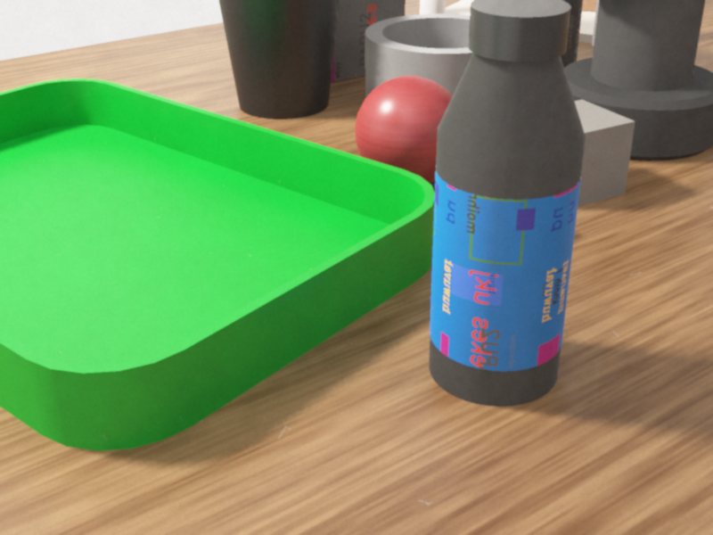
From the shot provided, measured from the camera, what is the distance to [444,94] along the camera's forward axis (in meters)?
0.466

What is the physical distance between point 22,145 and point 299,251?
0.708 feet

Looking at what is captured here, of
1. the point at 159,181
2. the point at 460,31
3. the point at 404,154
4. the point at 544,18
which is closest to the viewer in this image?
the point at 544,18

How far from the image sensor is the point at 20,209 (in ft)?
1.515

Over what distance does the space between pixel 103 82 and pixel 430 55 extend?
0.639 ft

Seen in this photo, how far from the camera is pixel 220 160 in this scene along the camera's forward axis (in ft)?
1.669

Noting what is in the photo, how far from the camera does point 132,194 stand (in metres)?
0.477

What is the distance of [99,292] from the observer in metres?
0.390

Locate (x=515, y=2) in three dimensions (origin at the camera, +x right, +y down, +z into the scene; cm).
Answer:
(4.9, -8.1, 28.4)

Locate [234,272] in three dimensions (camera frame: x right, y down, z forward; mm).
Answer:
(-53, 2, 404)

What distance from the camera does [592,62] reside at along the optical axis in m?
0.543

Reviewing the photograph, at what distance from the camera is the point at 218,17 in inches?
164.25

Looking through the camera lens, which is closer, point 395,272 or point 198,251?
point 395,272

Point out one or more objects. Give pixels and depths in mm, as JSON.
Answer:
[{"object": "tray", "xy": [177, 255], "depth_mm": 418}]

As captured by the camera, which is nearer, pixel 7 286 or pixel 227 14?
pixel 7 286

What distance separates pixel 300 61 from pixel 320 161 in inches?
5.15

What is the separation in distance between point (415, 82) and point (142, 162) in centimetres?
16.1

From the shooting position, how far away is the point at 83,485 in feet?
0.950
